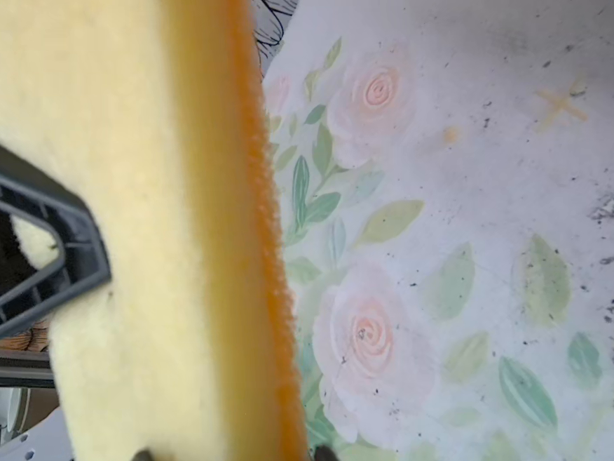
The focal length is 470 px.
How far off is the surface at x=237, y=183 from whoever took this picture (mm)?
69 millimeters

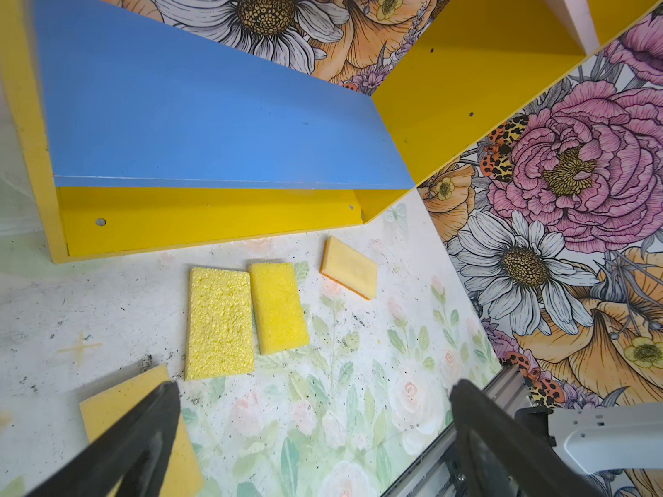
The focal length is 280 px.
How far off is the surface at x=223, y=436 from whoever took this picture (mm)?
307 millimeters

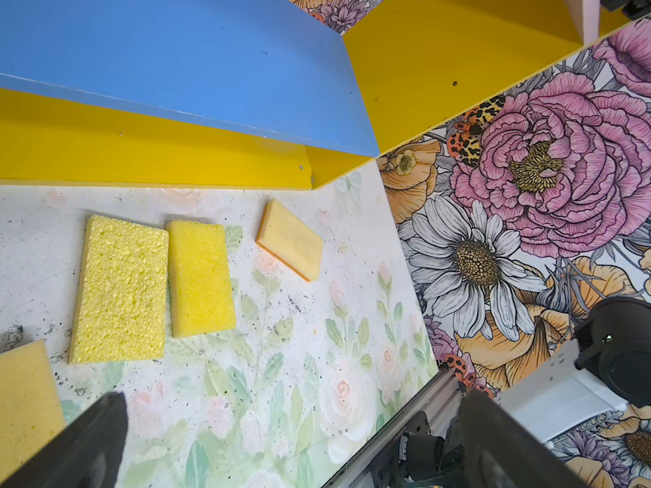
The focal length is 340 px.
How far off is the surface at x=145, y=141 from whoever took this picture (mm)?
362 millimeters

